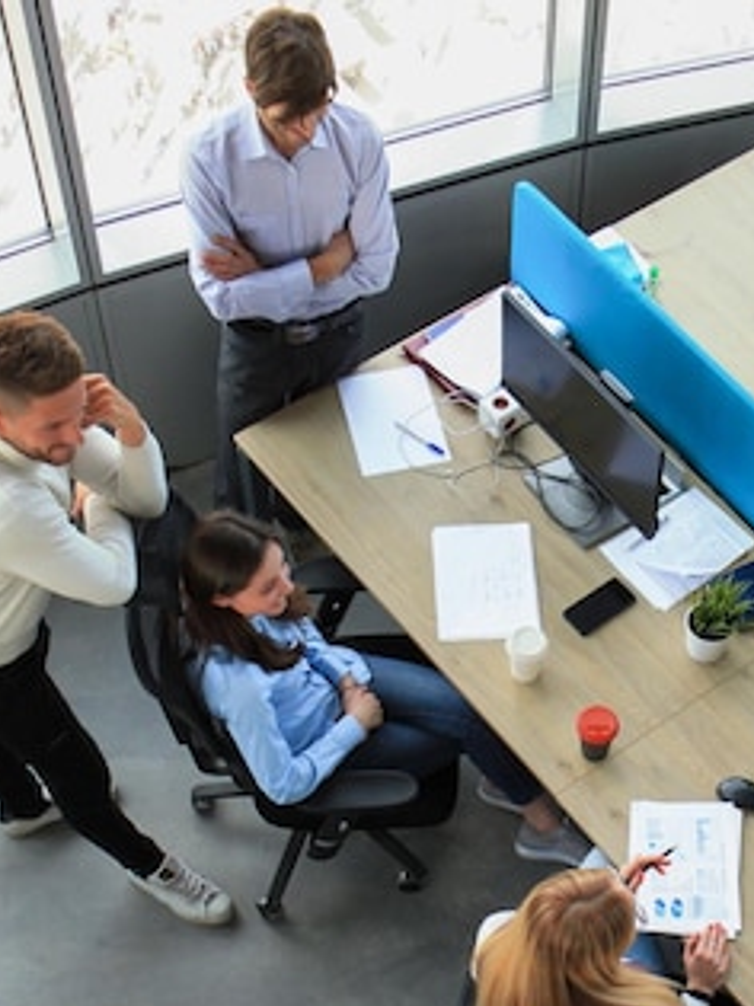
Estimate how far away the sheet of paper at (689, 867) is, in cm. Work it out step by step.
Opposite edges: (685, 801), (685, 935)
True size parallel to the image plane ≈ 28.2 cm
Apparent size = 935 - 801 = 134 px
Focal length ≈ 1680 px
Distance = focal length * true size / apparent size = 1680 * 28.2 / 134 = 353.6 cm
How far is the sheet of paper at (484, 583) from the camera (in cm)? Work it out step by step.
Opposite edges: (484, 523), (484, 641)
True size parallel to the image plane ≈ 27.8 cm
Apparent size = 641 - 523 = 118 px
Distance = focal length * true size / apparent size = 1680 * 27.8 / 118 = 395.8 cm
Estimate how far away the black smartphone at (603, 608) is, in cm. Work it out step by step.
Opposite edges: (571, 627), (628, 587)
True size parallel to the image plane ≈ 16.1 cm
Apparent size = sqrt((628 - 571)^2 + (627 - 587)^2) = 70 px
Distance = focal length * true size / apparent size = 1680 * 16.1 / 70 = 386.4 cm
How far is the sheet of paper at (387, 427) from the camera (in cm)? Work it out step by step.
Opposite edges: (380, 369), (407, 471)
True size parallel to the image plane ≈ 26.5 cm
Apparent size = sqrt((407 - 380)^2 + (471 - 369)^2) = 106 px
Distance = focal length * true size / apparent size = 1680 * 26.5 / 106 = 420.0 cm
